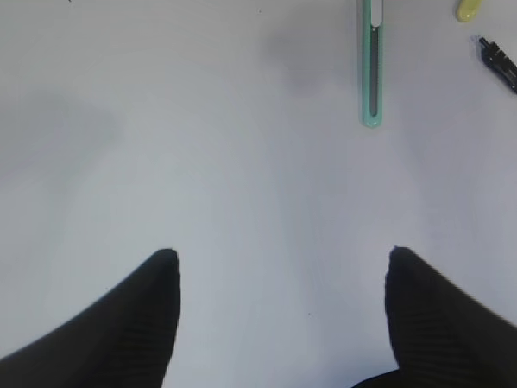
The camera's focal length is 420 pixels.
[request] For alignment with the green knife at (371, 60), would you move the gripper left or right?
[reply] Right.
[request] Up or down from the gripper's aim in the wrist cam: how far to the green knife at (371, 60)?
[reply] Up by 3.0 centimeters.
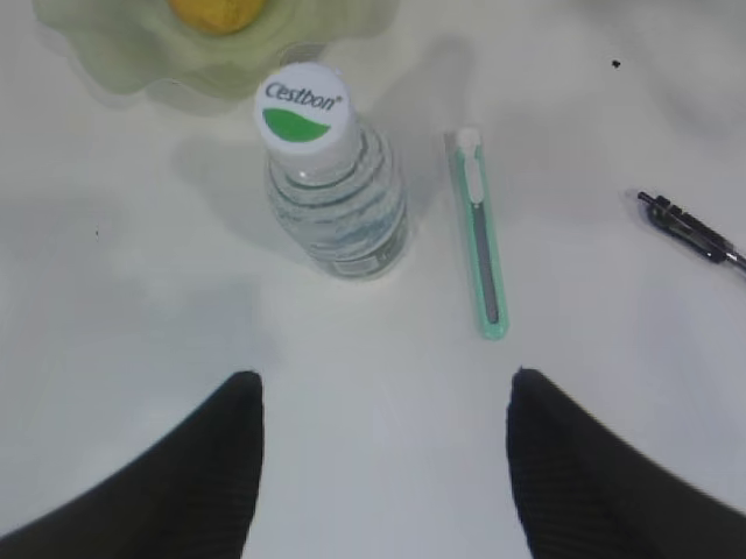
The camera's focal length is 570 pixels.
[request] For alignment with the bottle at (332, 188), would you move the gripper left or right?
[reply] Left.
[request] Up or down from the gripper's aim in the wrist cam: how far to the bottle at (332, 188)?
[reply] Up by 2.4 centimeters.
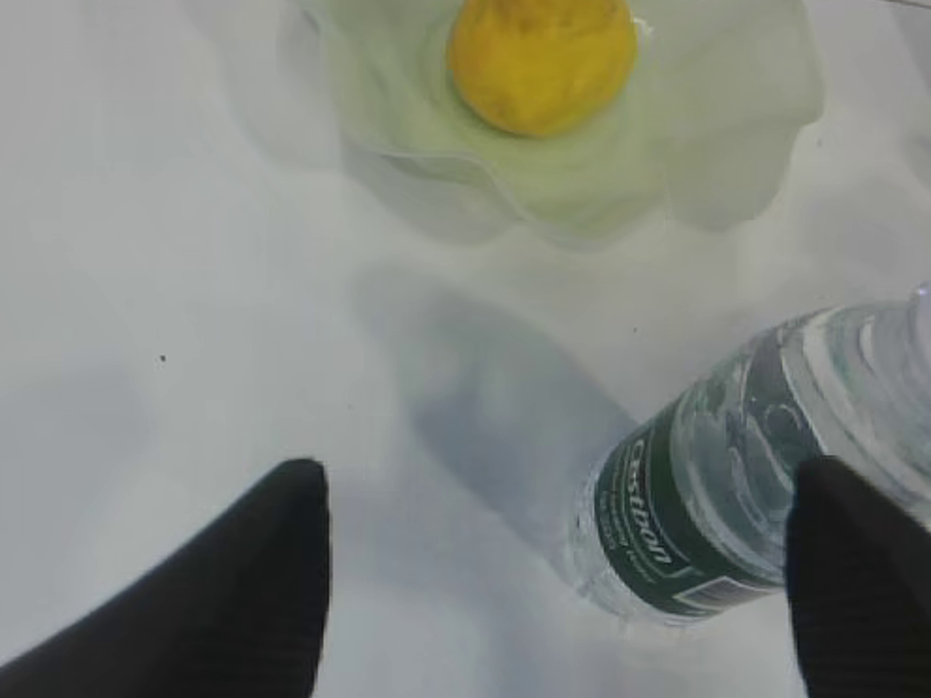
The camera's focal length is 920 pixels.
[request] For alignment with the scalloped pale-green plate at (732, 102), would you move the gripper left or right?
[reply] Right.
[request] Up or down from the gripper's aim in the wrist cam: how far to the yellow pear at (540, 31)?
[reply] Up by 3.8 centimeters.
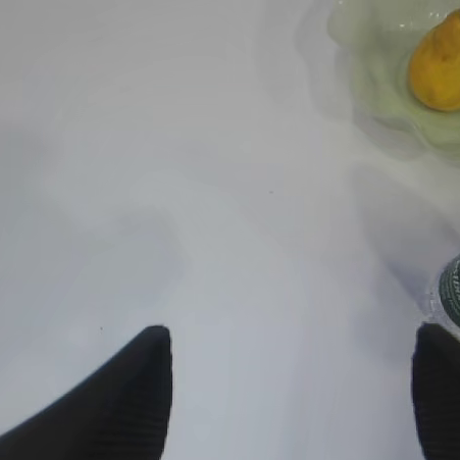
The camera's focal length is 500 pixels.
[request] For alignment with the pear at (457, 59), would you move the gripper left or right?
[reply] Right.
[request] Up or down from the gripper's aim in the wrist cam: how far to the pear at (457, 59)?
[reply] Up by 5.6 centimeters.
